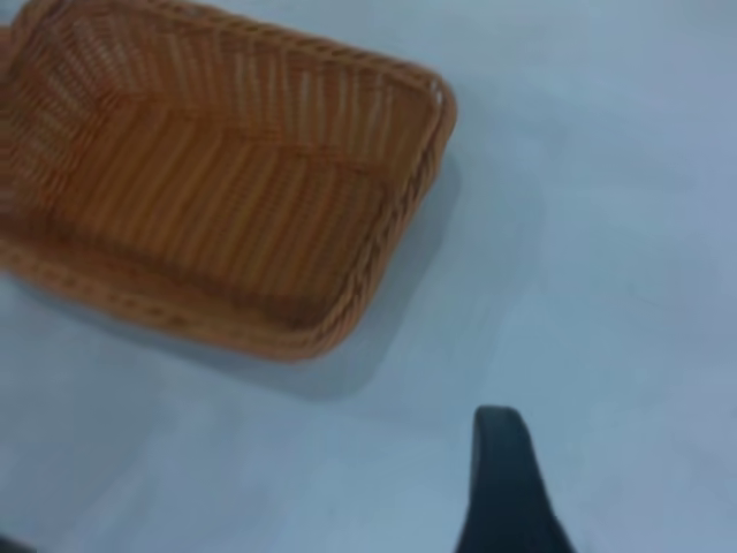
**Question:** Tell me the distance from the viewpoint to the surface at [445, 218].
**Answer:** The depth is 47.5 cm.

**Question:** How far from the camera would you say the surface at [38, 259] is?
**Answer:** Roughly 38.9 cm.

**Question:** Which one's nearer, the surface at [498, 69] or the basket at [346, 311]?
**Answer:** Pretty sure it's the basket at [346, 311].

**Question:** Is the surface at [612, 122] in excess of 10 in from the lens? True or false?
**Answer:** true

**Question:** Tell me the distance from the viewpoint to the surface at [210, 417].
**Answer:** 43.5 cm.

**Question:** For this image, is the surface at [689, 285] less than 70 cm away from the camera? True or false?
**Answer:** true

